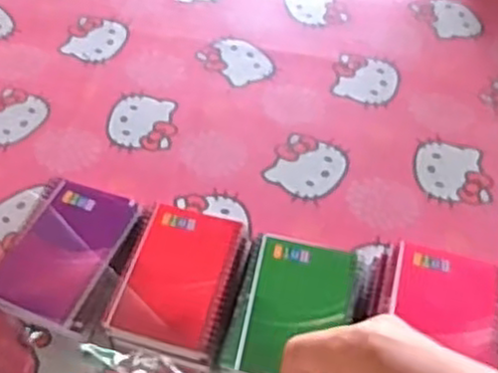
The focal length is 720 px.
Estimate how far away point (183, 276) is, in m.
0.598
